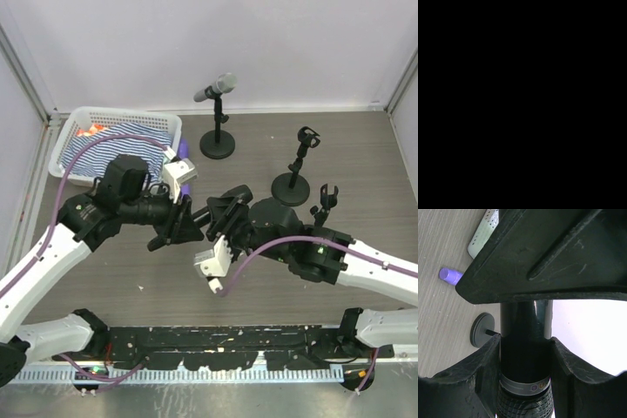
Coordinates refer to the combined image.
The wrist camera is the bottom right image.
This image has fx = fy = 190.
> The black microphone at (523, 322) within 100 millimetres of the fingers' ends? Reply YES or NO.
YES
